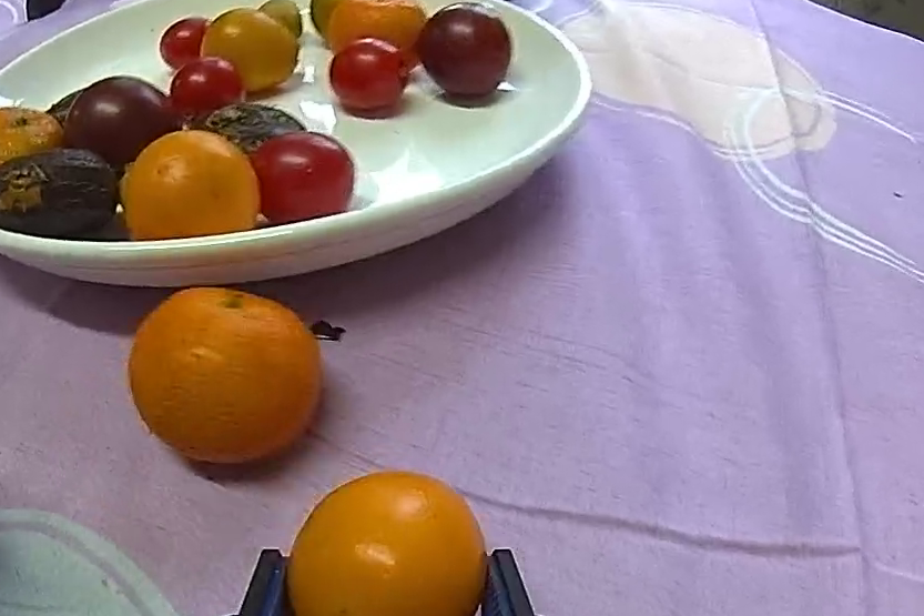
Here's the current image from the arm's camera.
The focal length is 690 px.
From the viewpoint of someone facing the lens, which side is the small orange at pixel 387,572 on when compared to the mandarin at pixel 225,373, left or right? Left
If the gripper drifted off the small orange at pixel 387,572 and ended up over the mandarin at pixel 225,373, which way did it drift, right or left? Left
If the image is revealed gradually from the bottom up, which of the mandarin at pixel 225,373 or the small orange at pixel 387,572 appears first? The small orange
